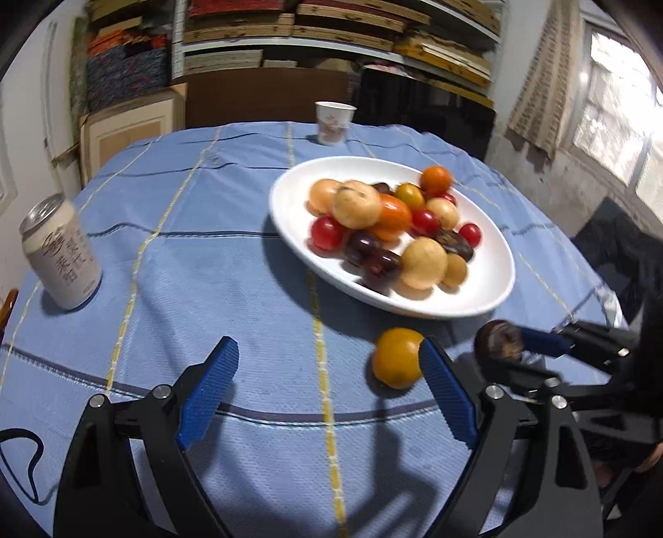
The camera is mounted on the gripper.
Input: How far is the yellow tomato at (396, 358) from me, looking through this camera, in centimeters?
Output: about 14 centimeters
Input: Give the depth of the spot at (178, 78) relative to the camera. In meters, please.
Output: about 0.80 meters
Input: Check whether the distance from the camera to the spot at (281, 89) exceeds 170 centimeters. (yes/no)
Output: no
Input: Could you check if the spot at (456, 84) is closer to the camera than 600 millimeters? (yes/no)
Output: no
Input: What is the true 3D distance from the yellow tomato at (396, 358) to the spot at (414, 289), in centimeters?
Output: about 8 centimeters
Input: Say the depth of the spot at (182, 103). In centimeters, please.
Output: about 86 centimeters
